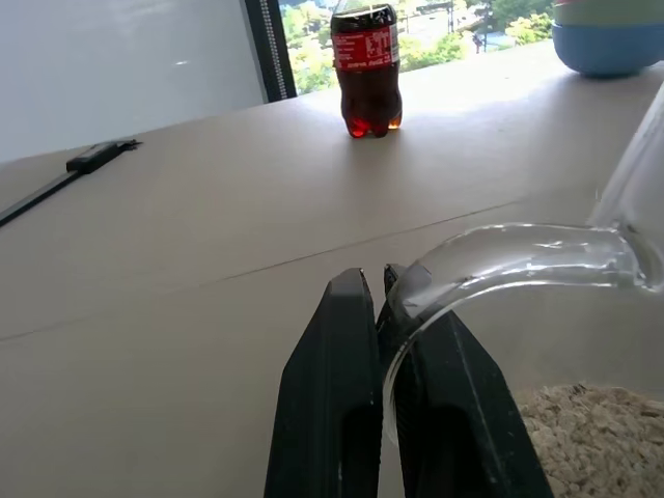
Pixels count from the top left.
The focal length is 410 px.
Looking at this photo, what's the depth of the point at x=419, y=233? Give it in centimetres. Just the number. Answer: 25.0
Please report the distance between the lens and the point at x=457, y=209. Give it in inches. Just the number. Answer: 10.5
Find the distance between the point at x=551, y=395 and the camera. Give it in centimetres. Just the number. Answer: 14.1
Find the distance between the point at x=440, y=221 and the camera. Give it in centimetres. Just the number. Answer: 25.7
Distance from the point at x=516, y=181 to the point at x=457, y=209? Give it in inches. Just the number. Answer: 2.2
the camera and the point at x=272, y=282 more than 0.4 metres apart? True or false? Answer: False
